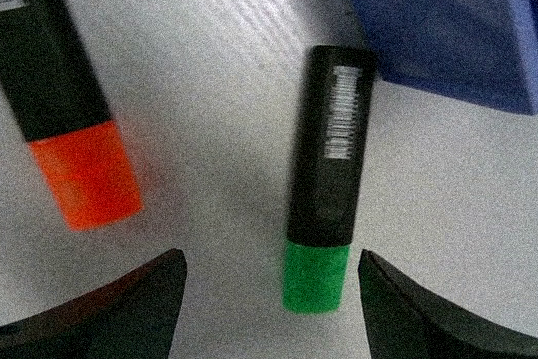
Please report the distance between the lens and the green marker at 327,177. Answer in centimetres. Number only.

15.0

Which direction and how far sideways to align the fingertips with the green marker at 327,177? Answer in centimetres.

right by 2.1

